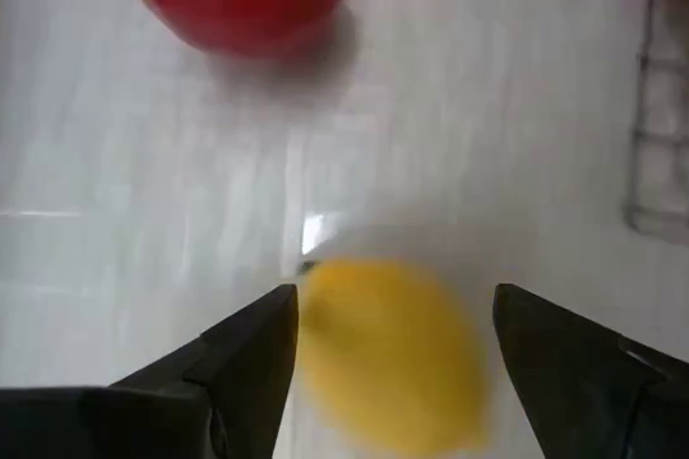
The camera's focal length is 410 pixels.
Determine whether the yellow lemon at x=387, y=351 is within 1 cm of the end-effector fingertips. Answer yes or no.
No.
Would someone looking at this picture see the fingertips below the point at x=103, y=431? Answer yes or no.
No.
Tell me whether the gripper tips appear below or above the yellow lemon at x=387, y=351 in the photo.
Above.
